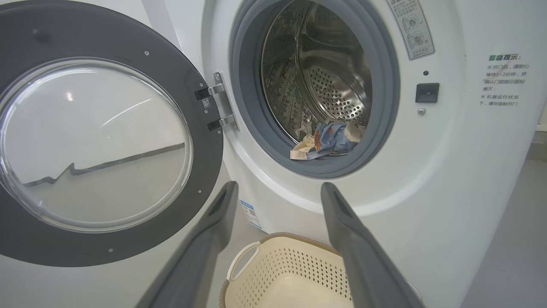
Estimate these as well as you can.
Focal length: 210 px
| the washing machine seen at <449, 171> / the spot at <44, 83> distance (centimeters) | 61.3 |
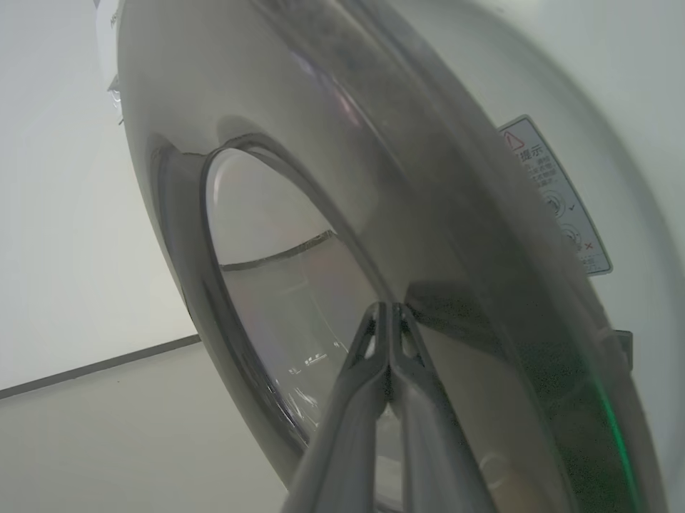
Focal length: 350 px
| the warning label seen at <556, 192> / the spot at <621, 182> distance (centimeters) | 2.7 |
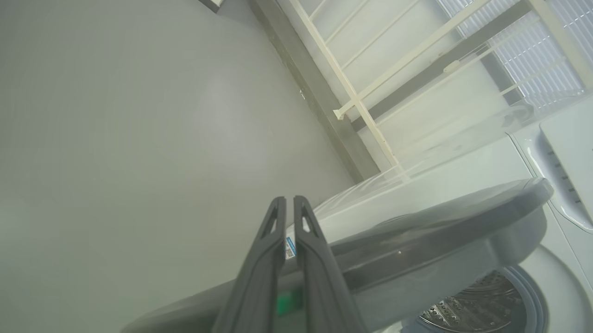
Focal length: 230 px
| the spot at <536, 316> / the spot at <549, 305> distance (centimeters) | 3.5 |
